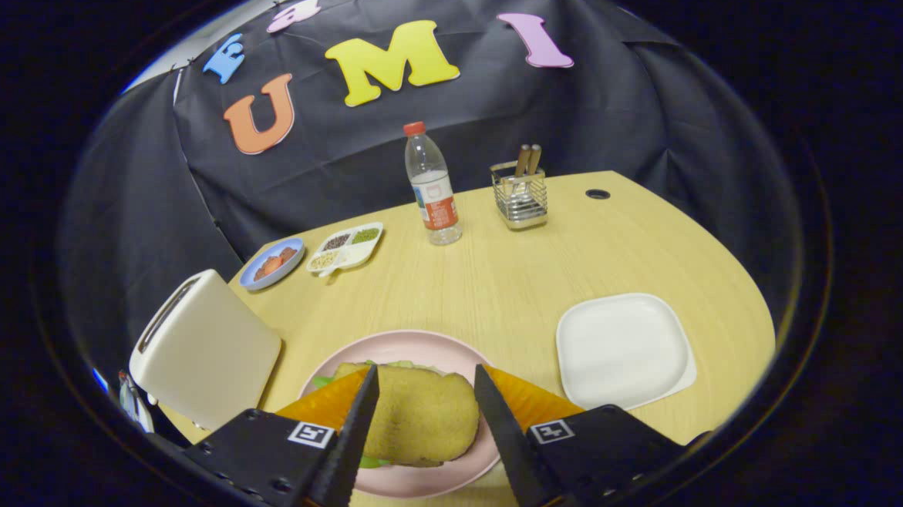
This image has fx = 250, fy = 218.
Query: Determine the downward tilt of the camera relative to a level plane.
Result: 35 deg
